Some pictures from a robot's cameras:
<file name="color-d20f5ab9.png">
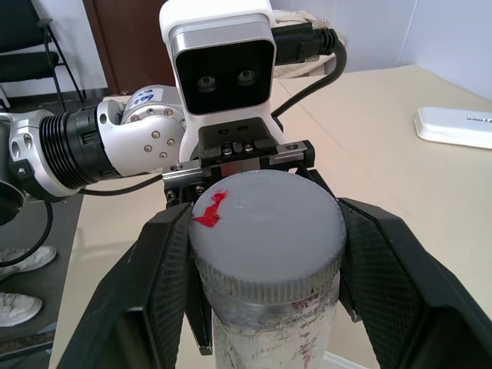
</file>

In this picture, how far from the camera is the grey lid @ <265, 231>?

0.088m.

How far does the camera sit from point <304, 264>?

0.079m.

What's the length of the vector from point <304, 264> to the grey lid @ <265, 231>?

0.015m.

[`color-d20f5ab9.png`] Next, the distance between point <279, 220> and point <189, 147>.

0.098m.

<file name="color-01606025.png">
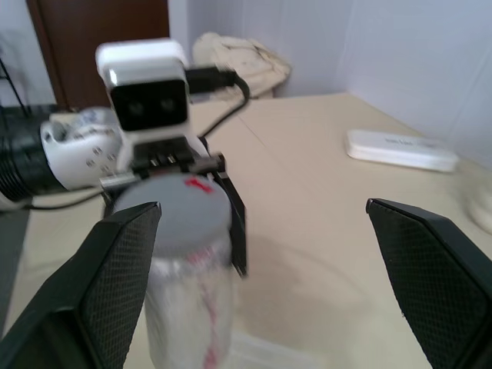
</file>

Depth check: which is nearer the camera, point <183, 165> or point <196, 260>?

Point <196, 260>.

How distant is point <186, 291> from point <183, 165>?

0.082m.

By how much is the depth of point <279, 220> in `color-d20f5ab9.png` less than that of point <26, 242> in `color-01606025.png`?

0.274m.

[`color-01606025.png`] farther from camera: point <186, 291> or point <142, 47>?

Point <142, 47>.

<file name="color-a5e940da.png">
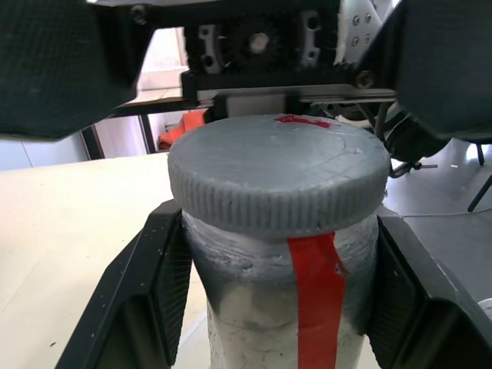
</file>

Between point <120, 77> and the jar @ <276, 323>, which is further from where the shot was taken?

Point <120, 77>.

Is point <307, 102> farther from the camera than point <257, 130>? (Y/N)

Y.

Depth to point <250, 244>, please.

0.061m.

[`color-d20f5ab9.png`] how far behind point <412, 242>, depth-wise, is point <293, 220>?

0.024m.

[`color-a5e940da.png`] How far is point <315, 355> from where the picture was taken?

0.070m.

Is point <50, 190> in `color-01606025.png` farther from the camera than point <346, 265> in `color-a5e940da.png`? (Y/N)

Y.

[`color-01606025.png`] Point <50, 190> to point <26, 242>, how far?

0.153m.

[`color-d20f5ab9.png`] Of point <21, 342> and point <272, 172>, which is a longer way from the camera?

Point <21, 342>.

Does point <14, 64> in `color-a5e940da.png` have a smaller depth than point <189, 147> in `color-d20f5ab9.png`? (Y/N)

Y.

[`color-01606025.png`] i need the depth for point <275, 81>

1.214m.

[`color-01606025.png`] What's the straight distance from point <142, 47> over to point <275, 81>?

1.115m.

